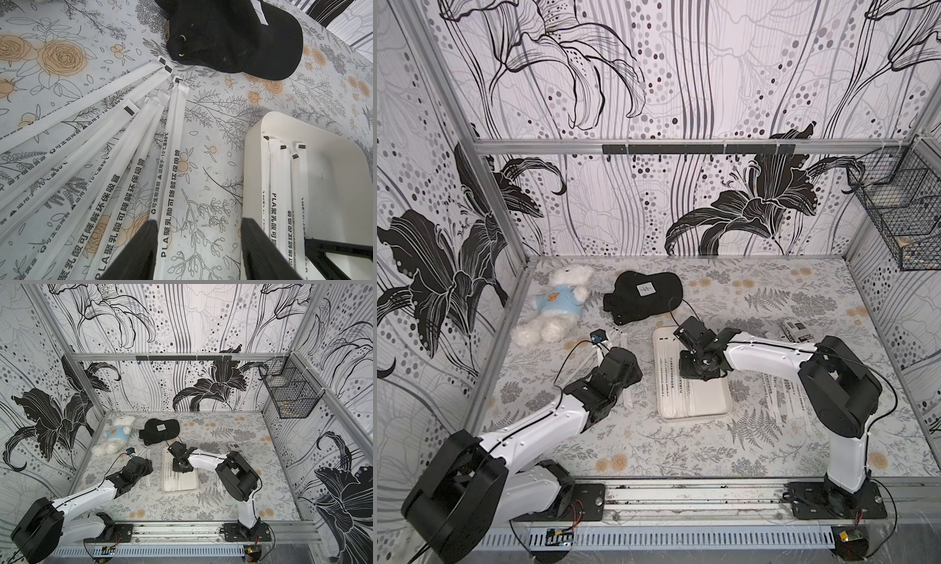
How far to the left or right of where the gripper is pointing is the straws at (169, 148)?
left 2.8 centimetres
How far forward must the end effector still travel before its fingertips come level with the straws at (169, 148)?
8.9 centimetres
